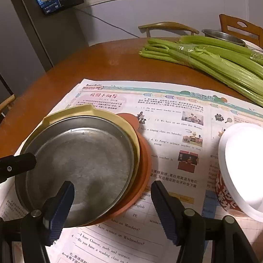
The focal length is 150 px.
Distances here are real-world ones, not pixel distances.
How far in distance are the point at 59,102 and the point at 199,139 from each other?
0.940 ft

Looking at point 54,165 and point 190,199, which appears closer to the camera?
point 190,199

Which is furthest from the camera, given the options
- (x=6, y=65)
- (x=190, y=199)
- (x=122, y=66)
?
(x=6, y=65)

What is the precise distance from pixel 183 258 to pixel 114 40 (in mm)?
1453

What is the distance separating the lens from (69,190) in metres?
0.094

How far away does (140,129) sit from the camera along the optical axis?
212mm

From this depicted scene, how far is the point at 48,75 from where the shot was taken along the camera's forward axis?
1.458 feet

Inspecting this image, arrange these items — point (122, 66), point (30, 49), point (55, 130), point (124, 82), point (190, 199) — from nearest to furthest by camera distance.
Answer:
point (190, 199) < point (55, 130) < point (124, 82) < point (122, 66) < point (30, 49)

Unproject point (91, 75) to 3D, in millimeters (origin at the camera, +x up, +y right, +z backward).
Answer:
(147, -100, -358)

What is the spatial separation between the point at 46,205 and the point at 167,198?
78 millimetres

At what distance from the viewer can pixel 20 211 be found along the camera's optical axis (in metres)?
0.143

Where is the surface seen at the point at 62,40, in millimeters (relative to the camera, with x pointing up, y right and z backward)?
(688, -473, -842)

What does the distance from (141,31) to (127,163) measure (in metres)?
1.307

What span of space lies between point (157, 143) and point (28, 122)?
0.280 meters

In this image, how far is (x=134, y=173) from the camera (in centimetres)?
13.4

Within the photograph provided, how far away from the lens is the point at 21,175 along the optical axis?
5.24 inches

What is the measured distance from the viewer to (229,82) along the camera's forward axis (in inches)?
9.81

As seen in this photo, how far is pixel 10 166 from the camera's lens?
104 millimetres

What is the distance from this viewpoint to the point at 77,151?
17.0 cm

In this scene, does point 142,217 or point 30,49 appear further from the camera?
point 30,49

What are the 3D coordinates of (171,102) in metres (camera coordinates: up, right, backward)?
(0.050, 0.068, -0.242)

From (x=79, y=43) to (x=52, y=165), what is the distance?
50.12 inches

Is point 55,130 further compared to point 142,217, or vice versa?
point 55,130
